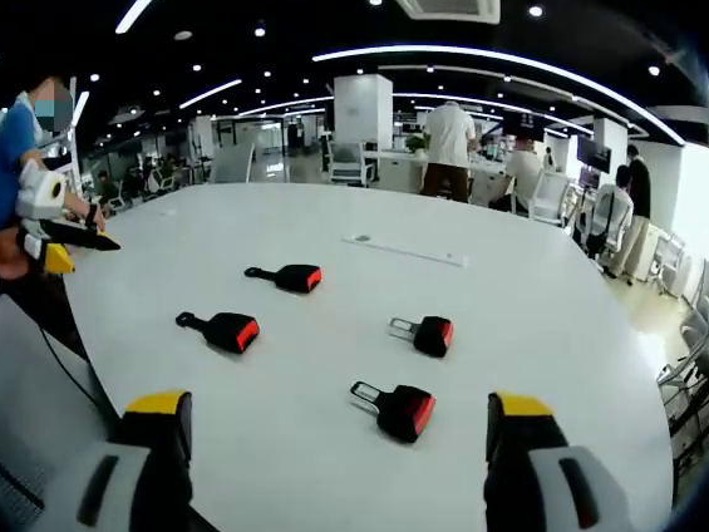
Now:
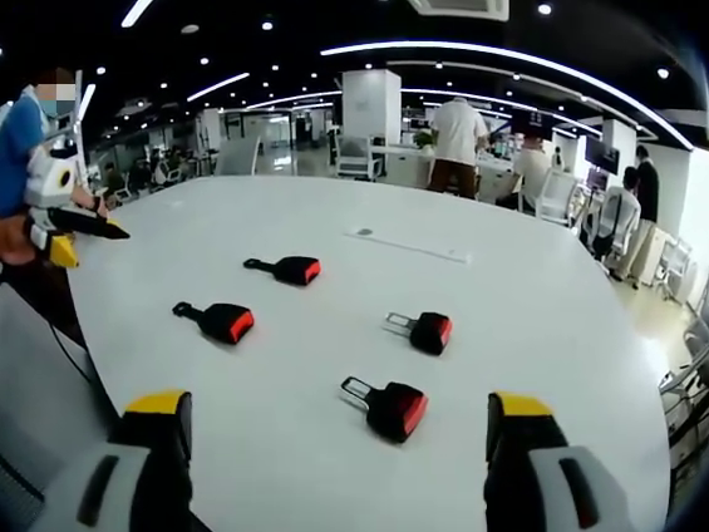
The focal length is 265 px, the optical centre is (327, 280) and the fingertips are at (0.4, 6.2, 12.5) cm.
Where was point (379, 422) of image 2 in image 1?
[390, 424]
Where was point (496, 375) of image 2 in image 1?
[497, 375]
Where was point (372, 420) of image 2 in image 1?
[382, 423]
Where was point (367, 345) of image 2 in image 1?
[371, 350]
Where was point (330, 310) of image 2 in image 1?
[333, 317]
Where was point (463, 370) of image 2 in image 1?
[467, 372]
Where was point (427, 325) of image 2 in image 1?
[430, 329]
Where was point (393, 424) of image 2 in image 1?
[404, 425]
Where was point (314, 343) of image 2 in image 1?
[320, 349]
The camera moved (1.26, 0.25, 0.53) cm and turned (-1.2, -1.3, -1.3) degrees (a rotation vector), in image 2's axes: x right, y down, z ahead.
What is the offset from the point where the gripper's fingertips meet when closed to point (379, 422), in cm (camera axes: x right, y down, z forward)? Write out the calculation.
Match in image 1: (390, 424)
Lens distortion: too large to triangulate
Depth by eye ≈ 21.1 cm
Right of the camera ≈ 4.7 cm
Down from the camera ≈ 12.9 cm
Offset = (right, down, depth) − fingertips = (4.7, 12.9, 21.1) − (0.4, 6.2, 12.5) = (4.3, 6.7, 8.6) cm
Is that point where the fingertips would close? no
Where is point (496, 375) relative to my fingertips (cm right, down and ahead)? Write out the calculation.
Match in image 1: (497, 375)
Lens distortion: too large to triangulate
Depth by eye ≈ 25.4 cm
Right of the camera ≈ 20.1 cm
Down from the camera ≈ 11.4 cm
Offset = (right, down, depth) − fingertips = (20.1, 11.4, 25.4) − (0.4, 6.2, 12.5) = (19.7, 5.2, 12.9) cm
Is that point where the fingertips would close? no
